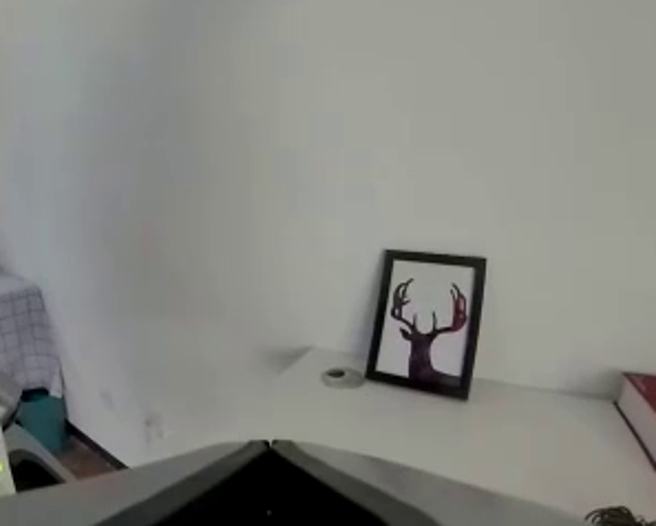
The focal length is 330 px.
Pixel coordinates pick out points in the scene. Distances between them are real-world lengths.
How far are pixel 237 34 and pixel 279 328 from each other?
58.3 cm

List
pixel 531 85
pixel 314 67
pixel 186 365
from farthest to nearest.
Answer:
pixel 186 365, pixel 314 67, pixel 531 85

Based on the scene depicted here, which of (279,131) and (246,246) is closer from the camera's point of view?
(279,131)

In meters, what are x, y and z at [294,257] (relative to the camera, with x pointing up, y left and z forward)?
(0.010, 0.059, 0.594)

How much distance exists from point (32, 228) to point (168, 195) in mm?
864

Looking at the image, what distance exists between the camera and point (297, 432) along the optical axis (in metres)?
0.352

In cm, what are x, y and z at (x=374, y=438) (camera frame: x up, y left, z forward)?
(-19.7, -5.7, 35.0)

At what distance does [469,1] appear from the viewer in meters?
0.423

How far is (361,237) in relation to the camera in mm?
544

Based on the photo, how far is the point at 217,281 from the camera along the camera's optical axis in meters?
0.670

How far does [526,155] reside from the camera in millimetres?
436

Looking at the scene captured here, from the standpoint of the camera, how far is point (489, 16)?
1.371ft

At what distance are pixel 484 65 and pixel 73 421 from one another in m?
1.774

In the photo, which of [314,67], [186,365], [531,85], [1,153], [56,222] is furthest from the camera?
[1,153]

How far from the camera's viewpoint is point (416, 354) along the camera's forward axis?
0.472 meters

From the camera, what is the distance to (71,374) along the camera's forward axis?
3.392 ft

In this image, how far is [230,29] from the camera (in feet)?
1.888

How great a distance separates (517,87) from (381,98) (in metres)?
0.200

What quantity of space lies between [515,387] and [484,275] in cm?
17.9

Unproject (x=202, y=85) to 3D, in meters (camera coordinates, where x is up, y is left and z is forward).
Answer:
(0.374, 0.250, 0.619)

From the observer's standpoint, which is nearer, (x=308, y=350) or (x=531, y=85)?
(x=531, y=85)

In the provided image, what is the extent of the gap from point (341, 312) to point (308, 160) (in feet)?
0.875

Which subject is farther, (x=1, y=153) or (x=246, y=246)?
(x=1, y=153)
